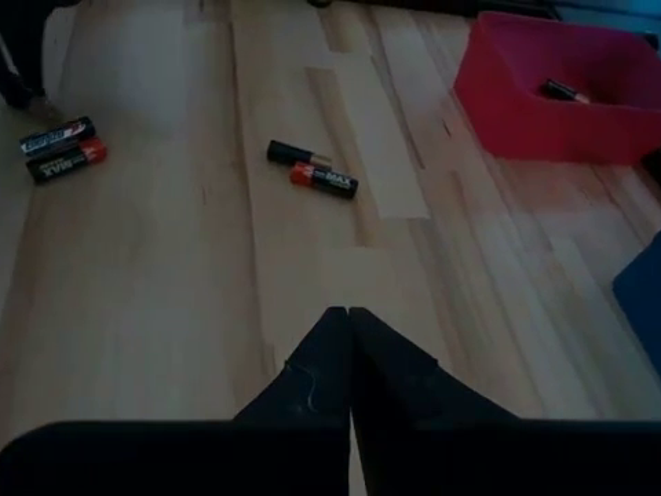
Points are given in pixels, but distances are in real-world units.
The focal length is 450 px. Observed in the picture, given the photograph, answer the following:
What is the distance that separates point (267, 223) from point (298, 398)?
24.3cm

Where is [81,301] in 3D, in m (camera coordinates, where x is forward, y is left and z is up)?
(0.238, 0.138, -0.029)

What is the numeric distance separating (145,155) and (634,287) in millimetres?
353

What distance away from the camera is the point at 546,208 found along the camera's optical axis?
37.7cm

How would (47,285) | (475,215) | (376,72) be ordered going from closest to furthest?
(47,285) < (475,215) < (376,72)

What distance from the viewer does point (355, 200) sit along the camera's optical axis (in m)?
0.33

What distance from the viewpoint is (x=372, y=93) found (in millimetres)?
413

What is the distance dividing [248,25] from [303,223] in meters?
0.24

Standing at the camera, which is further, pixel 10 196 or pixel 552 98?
pixel 552 98

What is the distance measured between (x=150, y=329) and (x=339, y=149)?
0.20 meters

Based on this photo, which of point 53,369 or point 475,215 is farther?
point 475,215

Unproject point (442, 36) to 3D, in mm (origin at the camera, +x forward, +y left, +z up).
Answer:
(506, -125, 236)

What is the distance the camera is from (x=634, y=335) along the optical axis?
321mm

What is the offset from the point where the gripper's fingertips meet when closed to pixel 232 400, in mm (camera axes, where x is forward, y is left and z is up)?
(120, 55, -60)

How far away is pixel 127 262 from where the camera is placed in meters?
0.26

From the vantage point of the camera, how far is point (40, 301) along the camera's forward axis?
0.763 ft

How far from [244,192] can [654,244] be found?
0.28 m

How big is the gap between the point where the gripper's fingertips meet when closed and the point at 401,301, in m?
0.19

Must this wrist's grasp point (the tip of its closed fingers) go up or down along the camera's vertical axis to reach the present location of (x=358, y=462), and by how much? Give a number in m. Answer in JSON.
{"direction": "down", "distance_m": 0.091}

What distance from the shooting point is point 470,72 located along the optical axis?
41.9 centimetres

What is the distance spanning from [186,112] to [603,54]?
419 mm

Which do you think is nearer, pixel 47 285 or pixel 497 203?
pixel 47 285

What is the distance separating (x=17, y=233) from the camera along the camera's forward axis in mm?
251

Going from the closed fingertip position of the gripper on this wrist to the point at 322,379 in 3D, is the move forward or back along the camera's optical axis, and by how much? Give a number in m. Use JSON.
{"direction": "back", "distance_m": 0.041}

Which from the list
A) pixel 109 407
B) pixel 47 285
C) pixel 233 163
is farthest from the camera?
pixel 233 163

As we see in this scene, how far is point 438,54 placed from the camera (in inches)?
18.90

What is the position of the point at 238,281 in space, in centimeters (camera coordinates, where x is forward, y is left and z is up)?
(27.0, 5.6, -2.1)
